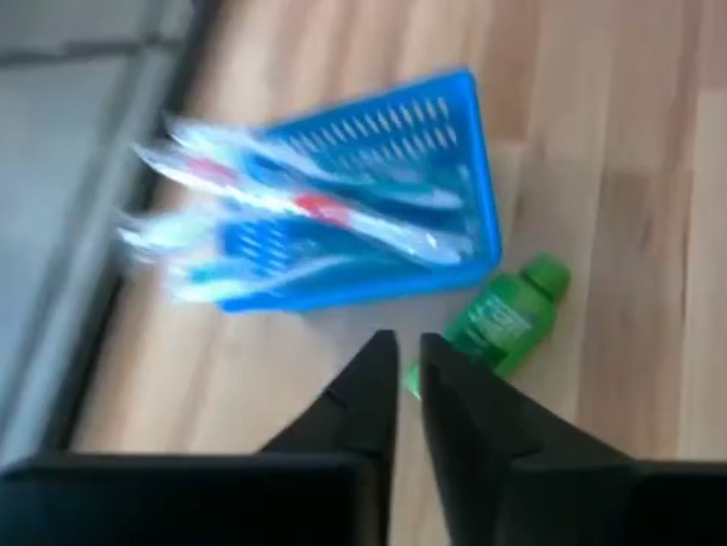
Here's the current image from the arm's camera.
How far is it from pixel <326, 311> over to pixel <689, 273>, in cm? Number only.
Answer:
20.4
What distance is pixel <597, 342> from the camera at, in cm? Number only.
Answer:
25.4
Distance of pixel <120, 56> from the lens, in cm? Number only.
Answer:
201.3
Please tell me the depth of pixel <689, 273> as seen from the camera. Report lengths in cm. Number only.
Answer:
24.8
How far from pixel <541, 322> is pixel <120, 56>, in cm? Number only.
Answer:
226.8
